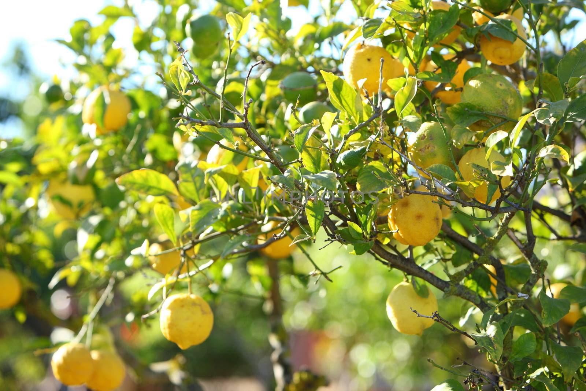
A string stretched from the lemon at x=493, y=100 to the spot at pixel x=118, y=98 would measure 67.3cm.
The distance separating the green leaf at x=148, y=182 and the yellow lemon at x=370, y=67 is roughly 33.8cm.
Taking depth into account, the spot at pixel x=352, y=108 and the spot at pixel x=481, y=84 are 15.6cm apart.
